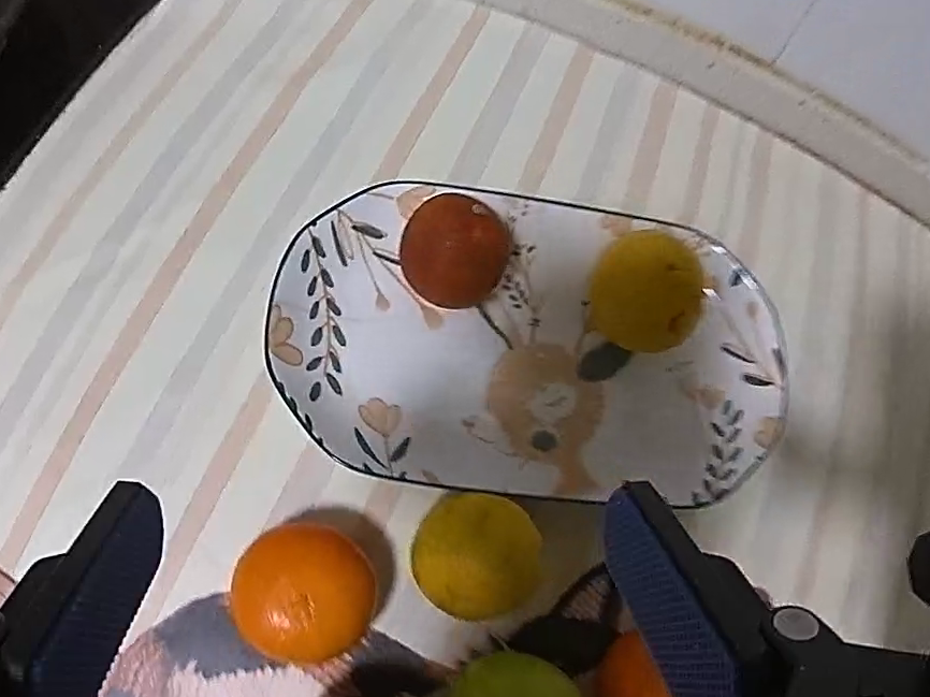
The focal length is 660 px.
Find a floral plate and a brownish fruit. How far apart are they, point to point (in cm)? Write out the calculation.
Floral plate: at (503, 394), depth ≈ 32.9 cm
Brownish fruit: at (455, 244), depth ≈ 30.4 cm
Difference across the image ≈ 7.8 cm
Depth difference = 32.9 - 30.4 = 2.5 cm
Distance = √(difference across the image² + depth difference²) = √(7.8² + 2.5²) = 8.2 cm
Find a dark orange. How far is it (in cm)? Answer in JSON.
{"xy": [300, 603], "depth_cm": 25.0}
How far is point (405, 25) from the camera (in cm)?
43.6
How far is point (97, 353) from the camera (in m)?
0.34
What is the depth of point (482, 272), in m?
0.31
